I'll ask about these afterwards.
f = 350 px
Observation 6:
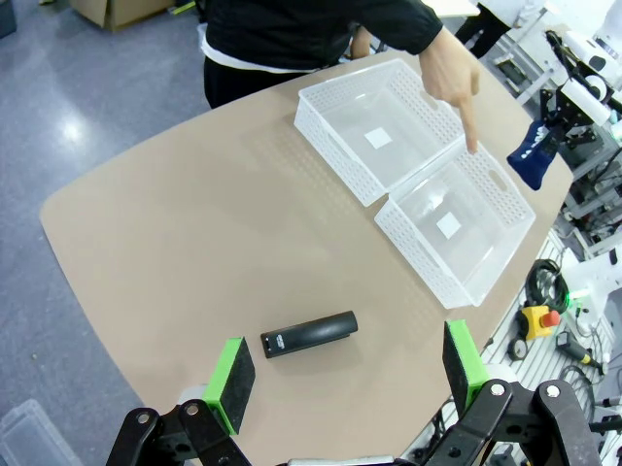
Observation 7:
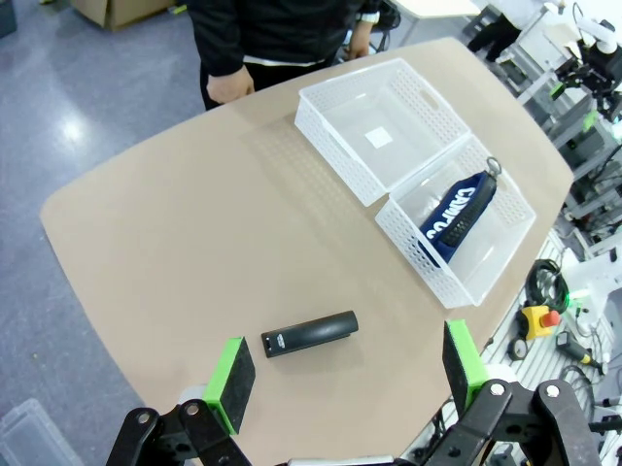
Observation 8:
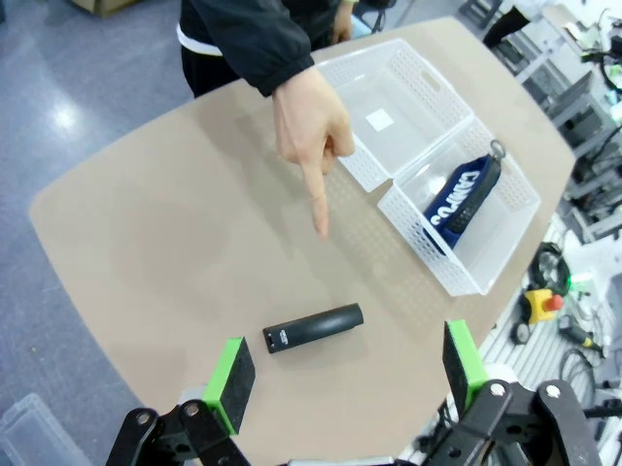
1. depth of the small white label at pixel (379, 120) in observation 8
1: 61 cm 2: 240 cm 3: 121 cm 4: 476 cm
1
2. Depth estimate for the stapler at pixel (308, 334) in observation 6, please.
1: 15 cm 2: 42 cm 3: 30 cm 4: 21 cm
2
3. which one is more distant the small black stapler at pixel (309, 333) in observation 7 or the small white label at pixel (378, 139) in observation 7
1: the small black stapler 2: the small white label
2
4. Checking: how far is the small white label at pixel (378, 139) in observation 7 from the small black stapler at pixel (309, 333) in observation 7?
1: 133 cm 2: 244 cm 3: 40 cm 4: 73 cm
3
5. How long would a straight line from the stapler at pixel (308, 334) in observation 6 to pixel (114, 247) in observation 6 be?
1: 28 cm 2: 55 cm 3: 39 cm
1
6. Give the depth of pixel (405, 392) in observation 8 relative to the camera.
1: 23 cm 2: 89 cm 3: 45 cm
3
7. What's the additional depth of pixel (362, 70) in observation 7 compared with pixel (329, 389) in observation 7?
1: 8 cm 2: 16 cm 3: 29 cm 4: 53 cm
2
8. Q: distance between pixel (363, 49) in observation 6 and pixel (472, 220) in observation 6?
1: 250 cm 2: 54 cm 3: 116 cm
2
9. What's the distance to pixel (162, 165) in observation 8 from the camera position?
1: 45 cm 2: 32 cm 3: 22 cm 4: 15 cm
1
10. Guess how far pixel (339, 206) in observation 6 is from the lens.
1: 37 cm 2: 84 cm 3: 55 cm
3
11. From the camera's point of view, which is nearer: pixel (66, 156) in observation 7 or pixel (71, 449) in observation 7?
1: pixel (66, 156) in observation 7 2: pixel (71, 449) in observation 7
2
